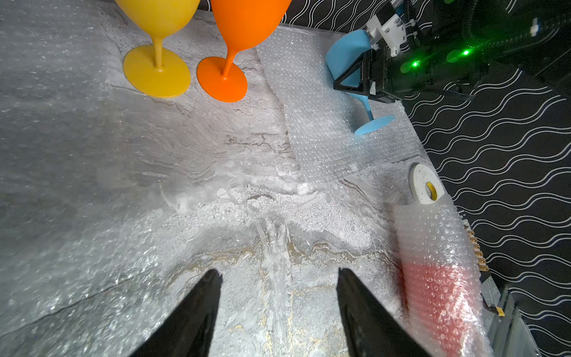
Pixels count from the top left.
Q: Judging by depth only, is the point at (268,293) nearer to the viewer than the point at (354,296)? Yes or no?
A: No
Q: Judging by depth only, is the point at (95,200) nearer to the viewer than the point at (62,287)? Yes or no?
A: No
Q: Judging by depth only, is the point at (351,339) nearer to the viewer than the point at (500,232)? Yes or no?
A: Yes
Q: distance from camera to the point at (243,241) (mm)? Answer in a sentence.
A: The distance between the camera and the point at (243,241) comes out to 242 millimeters.
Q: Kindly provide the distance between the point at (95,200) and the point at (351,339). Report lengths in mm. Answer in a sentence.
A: The 3D distance between the point at (95,200) and the point at (351,339) comes to 235 millimeters.
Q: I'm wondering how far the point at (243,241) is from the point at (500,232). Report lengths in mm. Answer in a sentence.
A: In the real scene, the point at (500,232) and the point at (243,241) are separated by 638 millimeters, point to point.
